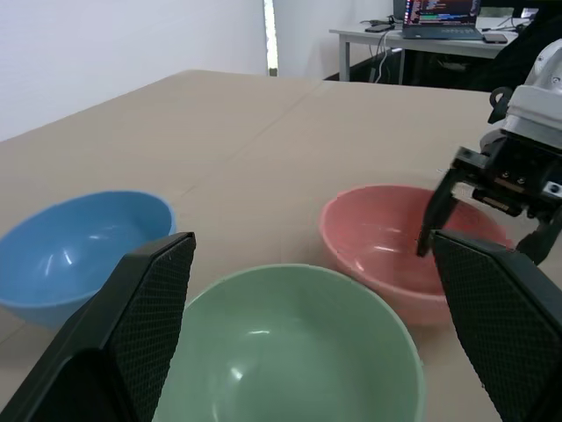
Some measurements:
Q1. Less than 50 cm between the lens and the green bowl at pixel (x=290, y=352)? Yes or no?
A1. Yes.

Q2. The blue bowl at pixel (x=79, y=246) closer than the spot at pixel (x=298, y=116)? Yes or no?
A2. Yes.

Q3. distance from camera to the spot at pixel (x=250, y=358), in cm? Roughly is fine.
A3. Looks like 22 cm.

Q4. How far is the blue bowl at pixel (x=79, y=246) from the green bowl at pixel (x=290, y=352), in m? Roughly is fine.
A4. Around 0.22 m.

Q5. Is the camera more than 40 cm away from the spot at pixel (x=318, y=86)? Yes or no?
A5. Yes.

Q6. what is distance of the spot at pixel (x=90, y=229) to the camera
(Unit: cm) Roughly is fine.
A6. Looks like 32 cm.

